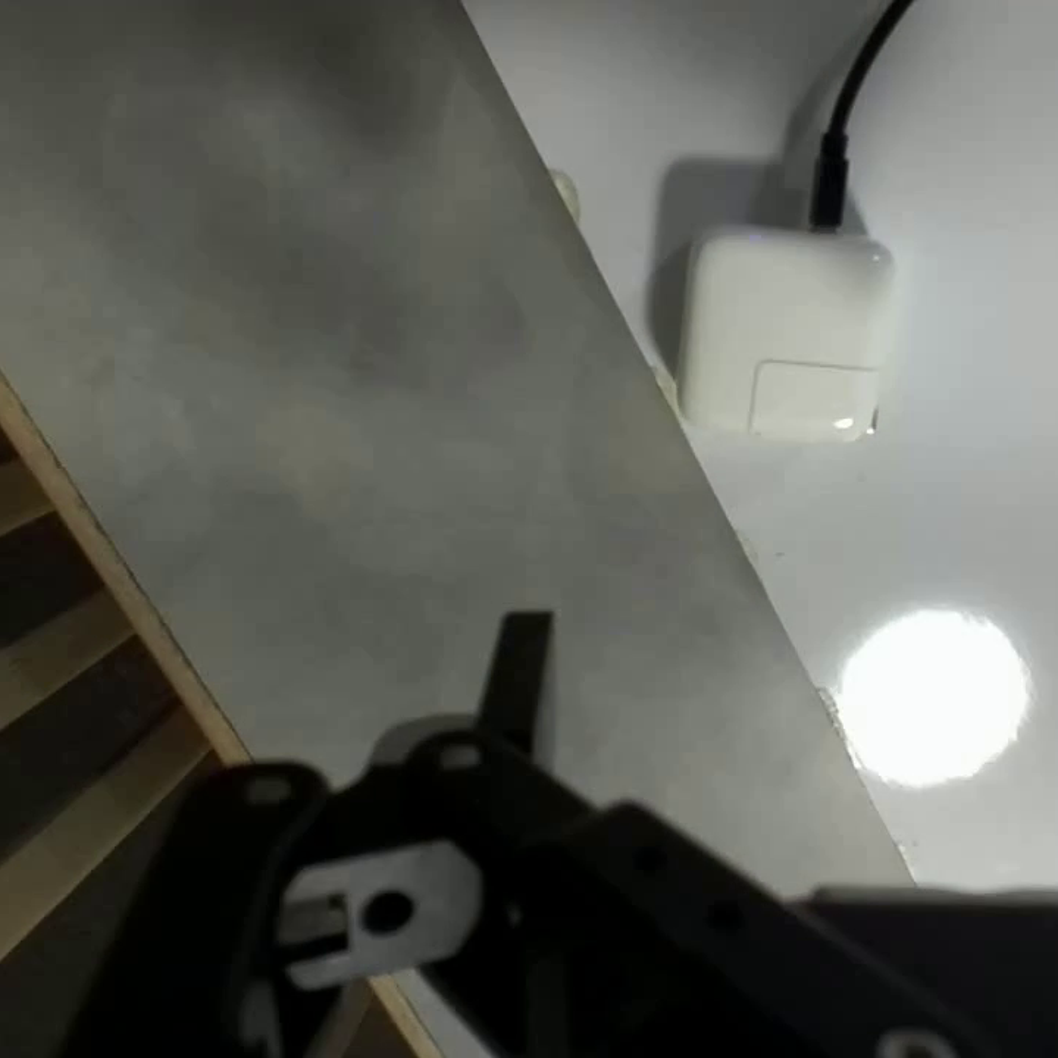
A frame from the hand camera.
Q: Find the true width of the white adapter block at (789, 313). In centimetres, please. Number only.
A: 4.5
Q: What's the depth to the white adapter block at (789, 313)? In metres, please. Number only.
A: 0.232
